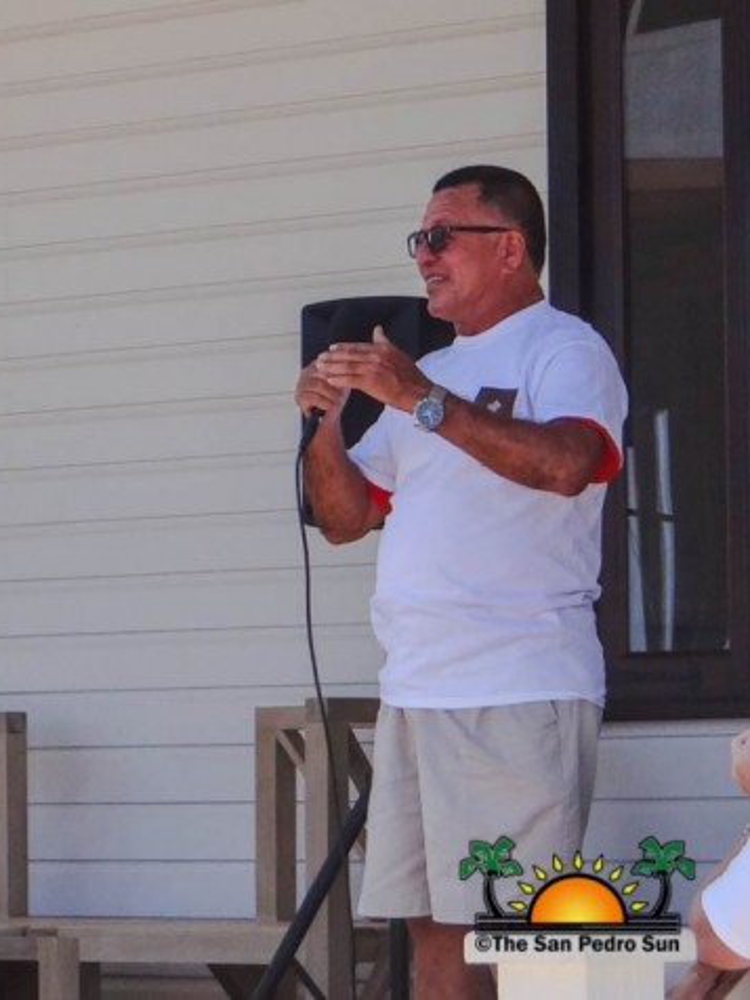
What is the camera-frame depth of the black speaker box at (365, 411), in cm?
762.4
